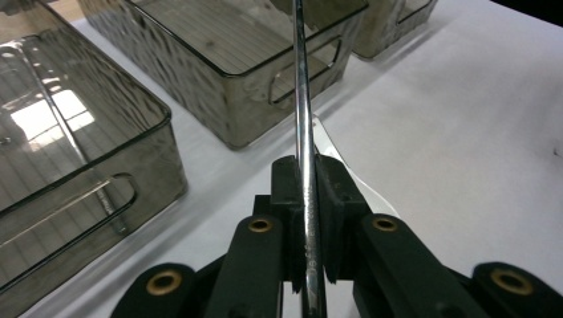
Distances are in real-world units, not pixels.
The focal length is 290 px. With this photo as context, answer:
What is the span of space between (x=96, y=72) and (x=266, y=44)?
0.174 m

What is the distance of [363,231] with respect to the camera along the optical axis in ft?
0.225

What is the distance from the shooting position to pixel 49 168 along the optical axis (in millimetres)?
206

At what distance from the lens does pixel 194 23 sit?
12.96 inches

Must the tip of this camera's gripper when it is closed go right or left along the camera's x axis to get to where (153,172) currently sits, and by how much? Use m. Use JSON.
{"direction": "left", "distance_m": 0.082}

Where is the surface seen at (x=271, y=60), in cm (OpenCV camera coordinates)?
(-0.6, -6.3, 18.4)

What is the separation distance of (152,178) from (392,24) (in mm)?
276

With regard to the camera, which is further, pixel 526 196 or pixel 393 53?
pixel 393 53

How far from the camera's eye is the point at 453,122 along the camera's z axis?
10.82 inches

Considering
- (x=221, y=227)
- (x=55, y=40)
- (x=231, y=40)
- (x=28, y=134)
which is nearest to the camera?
(x=221, y=227)

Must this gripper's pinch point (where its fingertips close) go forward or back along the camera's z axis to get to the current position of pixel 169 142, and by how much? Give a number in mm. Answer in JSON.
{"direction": "forward", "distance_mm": 45}

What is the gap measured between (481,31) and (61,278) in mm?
507

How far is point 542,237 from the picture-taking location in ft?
0.693

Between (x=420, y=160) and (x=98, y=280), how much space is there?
24.8cm

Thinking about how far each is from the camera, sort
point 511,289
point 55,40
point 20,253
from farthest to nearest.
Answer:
point 55,40 → point 20,253 → point 511,289

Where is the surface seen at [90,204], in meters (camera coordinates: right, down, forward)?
(-0.097, 0.023, 0.145)

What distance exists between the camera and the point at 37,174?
20.3 centimetres

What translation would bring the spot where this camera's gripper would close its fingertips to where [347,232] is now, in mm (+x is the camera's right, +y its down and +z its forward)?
(8, 12, -38)

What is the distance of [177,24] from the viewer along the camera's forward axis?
32.5cm

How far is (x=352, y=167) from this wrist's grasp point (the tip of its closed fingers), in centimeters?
12.9

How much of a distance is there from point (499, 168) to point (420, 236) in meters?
0.110

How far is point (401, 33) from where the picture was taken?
0.337 meters

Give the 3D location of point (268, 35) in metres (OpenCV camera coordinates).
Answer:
(-0.015, -0.142, 0.329)

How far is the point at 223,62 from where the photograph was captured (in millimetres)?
292

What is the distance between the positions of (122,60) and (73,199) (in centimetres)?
20.3

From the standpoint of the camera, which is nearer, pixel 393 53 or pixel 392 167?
pixel 392 167
